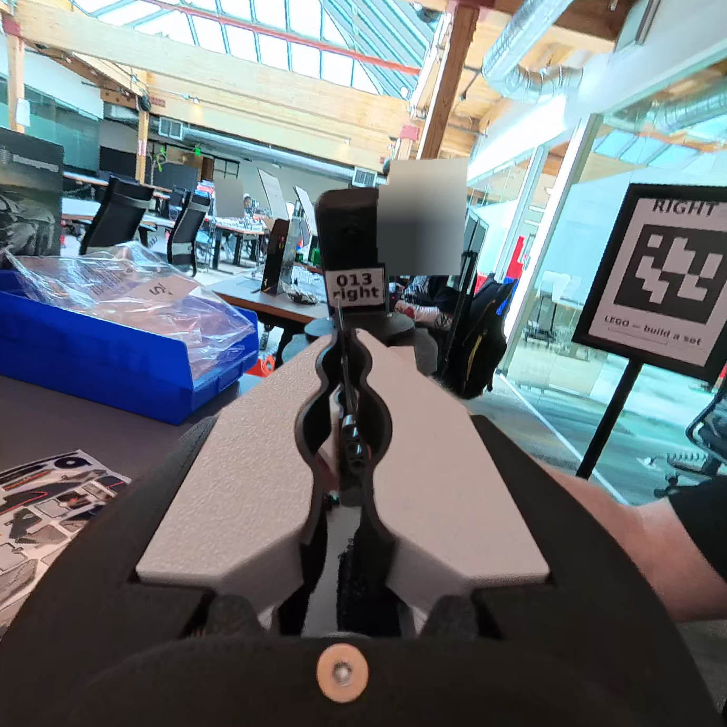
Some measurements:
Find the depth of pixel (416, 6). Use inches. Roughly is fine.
153 in
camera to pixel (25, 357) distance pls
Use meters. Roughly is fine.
0.45 m
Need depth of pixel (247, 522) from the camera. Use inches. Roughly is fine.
3 in
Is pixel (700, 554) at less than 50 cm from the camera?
yes
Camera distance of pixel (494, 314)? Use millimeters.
2138 mm
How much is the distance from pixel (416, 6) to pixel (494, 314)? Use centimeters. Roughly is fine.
337 cm
